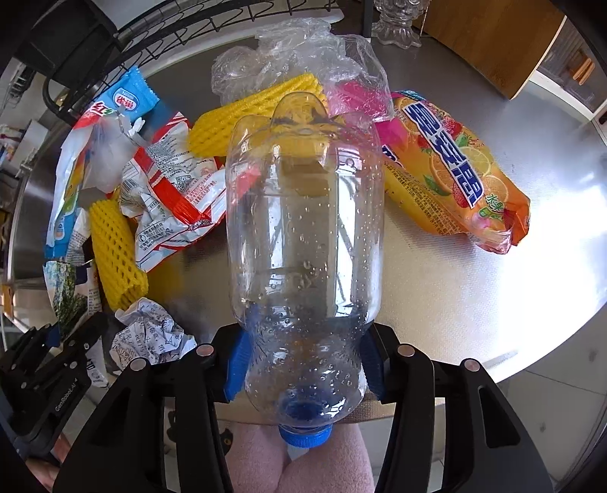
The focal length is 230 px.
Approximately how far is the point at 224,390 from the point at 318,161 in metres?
0.084

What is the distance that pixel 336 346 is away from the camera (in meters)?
0.088

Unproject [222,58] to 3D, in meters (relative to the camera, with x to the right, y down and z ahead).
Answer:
(-0.074, -0.177, 0.153)

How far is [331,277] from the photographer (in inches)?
3.37

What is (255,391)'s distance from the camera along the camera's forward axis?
0.092m

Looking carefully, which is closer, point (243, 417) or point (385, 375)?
point (385, 375)

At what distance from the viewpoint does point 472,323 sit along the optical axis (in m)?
0.113

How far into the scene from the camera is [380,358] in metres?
0.074

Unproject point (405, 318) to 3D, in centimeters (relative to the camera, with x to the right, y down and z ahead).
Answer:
(5.9, 4.0, 12.0)

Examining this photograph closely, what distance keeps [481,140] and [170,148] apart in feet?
0.801

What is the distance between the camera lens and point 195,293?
136 mm

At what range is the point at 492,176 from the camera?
10.1 cm

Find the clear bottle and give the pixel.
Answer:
(304, 247)

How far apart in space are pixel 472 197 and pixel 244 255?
5.07 inches

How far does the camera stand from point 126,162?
0.137 metres

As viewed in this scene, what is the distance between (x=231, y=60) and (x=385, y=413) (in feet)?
0.957

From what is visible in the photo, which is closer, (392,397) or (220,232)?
(392,397)

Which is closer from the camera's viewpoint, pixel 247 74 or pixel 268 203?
pixel 268 203
